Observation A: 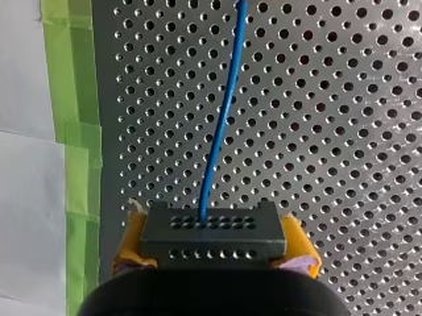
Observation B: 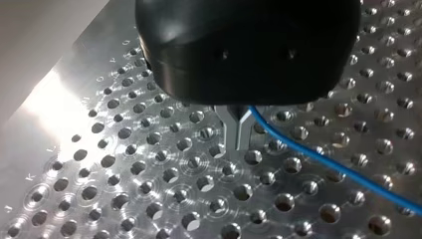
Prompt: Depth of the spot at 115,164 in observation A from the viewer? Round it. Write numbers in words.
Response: forty-two centimetres

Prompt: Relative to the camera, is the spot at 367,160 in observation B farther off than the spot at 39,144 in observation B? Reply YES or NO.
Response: NO

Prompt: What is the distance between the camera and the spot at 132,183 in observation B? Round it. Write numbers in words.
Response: sixteen centimetres

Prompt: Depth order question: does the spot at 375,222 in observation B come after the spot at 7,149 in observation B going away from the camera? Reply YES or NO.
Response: NO

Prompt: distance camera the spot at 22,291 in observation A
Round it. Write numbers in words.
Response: fifty-two centimetres

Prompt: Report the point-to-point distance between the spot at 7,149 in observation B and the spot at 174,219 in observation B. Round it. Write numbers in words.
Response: thirteen centimetres

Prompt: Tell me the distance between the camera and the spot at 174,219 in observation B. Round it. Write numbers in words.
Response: fifteen centimetres

